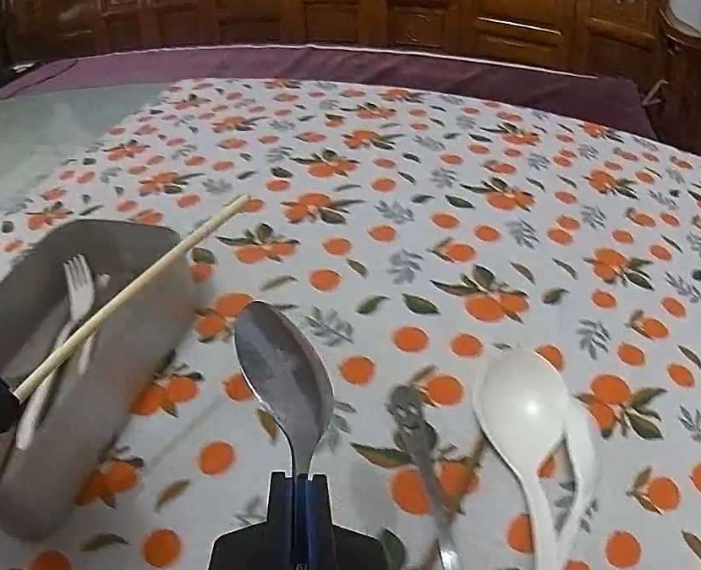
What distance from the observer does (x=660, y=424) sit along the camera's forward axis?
0.27 m

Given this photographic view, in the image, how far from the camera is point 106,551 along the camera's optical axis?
21.4 centimetres

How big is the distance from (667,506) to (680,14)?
4.078 ft

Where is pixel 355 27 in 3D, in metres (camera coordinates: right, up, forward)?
(0.027, 0.663, 1.222)

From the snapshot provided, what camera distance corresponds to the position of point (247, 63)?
1156 millimetres

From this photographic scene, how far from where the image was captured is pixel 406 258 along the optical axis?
380 millimetres

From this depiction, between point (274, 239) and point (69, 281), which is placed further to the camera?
point (274, 239)

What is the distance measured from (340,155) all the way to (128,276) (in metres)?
0.24

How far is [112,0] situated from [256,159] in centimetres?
138.7

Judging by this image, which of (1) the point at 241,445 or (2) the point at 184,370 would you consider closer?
(1) the point at 241,445

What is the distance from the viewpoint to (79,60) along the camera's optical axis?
4.813 ft

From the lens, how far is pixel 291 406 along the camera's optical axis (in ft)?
0.46

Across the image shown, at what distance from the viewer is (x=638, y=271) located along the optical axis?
37.2 centimetres

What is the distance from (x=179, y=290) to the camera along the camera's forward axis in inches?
12.46

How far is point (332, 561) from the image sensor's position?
0.276 ft

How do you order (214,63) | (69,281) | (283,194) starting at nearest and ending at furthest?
1. (69,281)
2. (283,194)
3. (214,63)

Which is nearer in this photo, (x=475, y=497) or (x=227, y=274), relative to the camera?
(x=475, y=497)

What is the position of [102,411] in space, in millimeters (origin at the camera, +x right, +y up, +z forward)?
(-134, -66, 253)

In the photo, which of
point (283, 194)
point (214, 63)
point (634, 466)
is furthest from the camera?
point (214, 63)

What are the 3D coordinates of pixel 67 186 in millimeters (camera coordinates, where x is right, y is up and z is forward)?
(-306, 119, 508)

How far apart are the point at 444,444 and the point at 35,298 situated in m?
0.30

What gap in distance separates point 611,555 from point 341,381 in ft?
0.59

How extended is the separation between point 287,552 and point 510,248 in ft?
1.12
